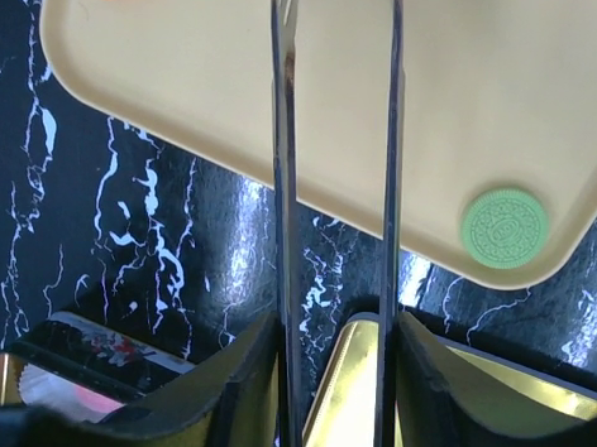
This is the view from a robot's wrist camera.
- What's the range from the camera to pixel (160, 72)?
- Its depth is about 11.2 inches.
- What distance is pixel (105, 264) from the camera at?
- Estimated at 13.3 inches.
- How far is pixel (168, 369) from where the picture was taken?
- About 13.2 inches.
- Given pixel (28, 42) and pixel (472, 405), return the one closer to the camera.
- It looks like pixel (472, 405) is nearer.
